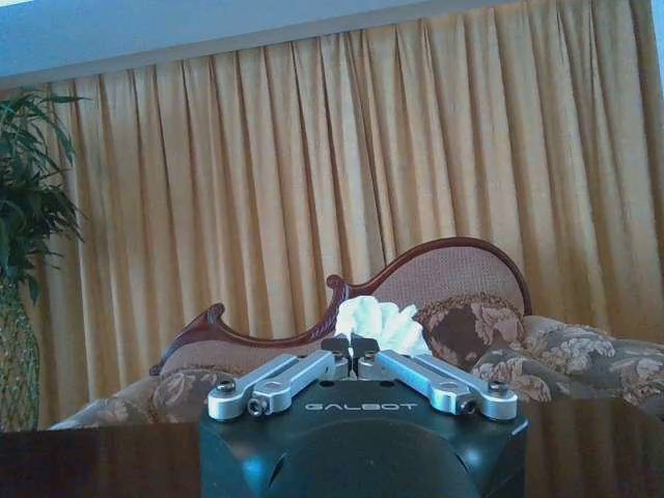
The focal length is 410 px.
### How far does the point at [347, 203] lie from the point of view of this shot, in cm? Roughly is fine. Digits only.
232

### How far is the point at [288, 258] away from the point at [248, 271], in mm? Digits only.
252

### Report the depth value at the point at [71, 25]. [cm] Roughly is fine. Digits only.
192

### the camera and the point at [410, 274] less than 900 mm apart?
No

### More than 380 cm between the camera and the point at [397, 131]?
No

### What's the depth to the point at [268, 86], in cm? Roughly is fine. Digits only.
241

